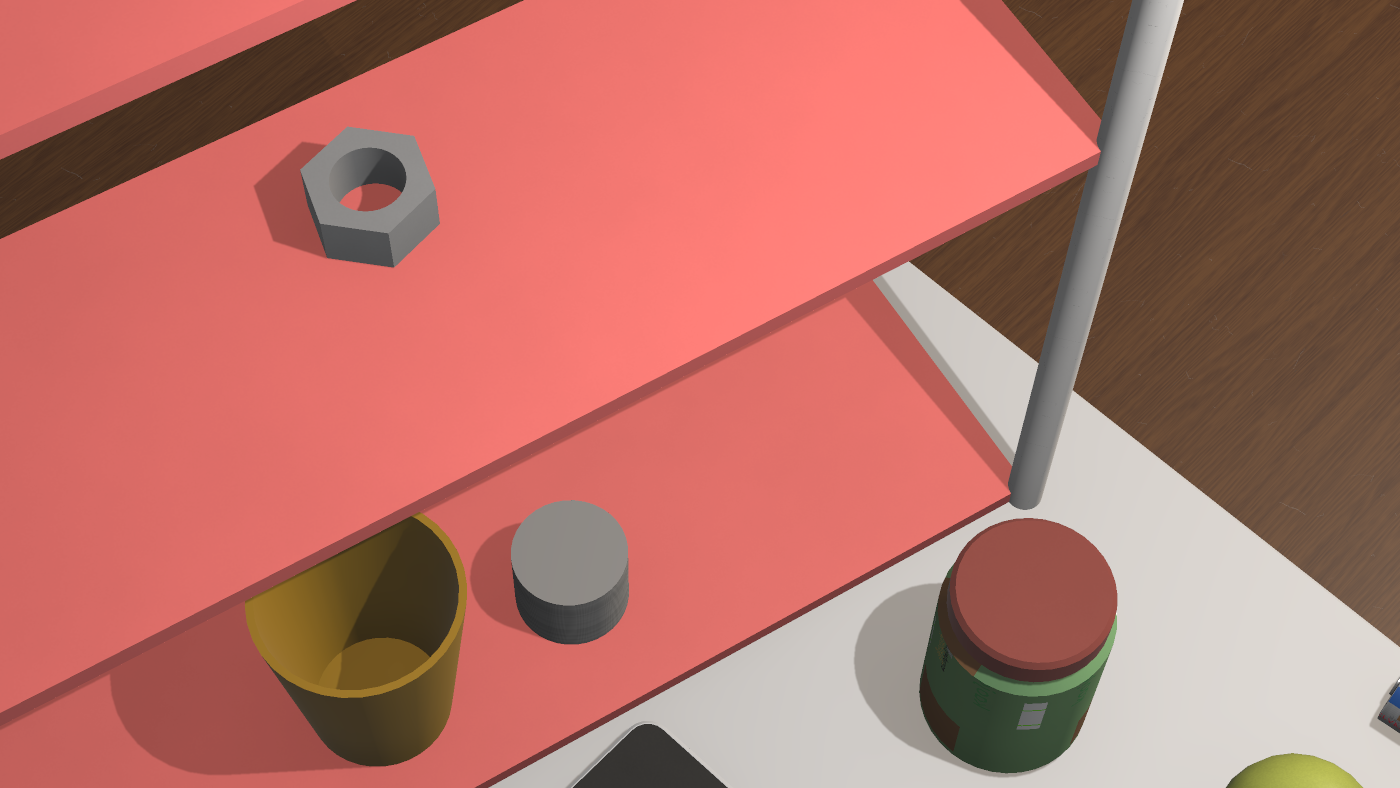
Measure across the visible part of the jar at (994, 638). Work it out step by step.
Actual size ≈ 6.5 cm
Endpoints: (933, 621), (1102, 669)
Size in the image = sqrt((1102 - 933)^2 + (669 - 621)^2) = 176 px
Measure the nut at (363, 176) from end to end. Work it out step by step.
Actual size ≈ 4.8 cm
Endpoints: (346, 128), (396, 264)
Size in the image = sqrt((396 - 346)^2 + (264 - 128)^2) = 145 px
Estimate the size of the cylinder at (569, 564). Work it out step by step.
Actual size ≈ 5.8 cm
Endpoints: (567, 500), (572, 644)
Size in the image = sqrt((572 - 567)^2 + (644 - 500)^2) = 144 px
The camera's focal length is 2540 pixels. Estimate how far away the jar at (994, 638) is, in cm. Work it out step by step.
Distance = focal length * actual size / size in the image = 2540 * 6.5 / 176 = 93.8 cm
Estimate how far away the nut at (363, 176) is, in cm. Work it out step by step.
Distance = focal length * actual size / size in the image = 2540 * 4.8 / 145 = 84.1 cm
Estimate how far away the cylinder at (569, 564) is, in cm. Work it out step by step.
Distance = focal length * actual size / size in the image = 2540 * 5.8 / 144 = 102.3 cm
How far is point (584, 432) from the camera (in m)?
1.075
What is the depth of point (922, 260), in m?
1.852
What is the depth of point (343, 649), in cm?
101.8
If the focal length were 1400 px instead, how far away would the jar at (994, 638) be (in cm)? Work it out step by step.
Distance = focal length * actual size / size in the image = 1400 * 6.5 / 176 = 51.7 cm
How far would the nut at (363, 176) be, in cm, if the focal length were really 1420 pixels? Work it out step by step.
Distance = focal length * actual size / size in the image = 1420 * 4.8 / 145 = 47.0 cm
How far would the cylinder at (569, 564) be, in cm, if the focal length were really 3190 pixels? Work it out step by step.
Distance = focal length * actual size / size in the image = 3190 * 5.8 / 144 = 128.5 cm
